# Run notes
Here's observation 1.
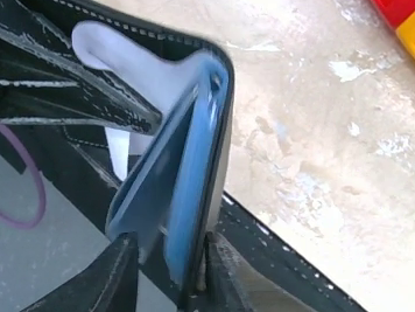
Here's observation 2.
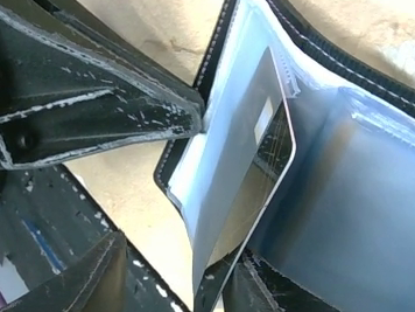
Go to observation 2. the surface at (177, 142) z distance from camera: 19.8 centimeters
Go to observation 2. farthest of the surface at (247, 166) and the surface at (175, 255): The surface at (175, 255)
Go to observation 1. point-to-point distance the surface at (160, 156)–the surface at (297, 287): 28.1 centimeters
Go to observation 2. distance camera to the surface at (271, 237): 17.1 centimeters
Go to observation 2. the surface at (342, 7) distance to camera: 14.8 centimeters
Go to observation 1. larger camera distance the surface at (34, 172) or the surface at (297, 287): The surface at (34, 172)
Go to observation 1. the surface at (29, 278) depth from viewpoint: 47.6 centimeters
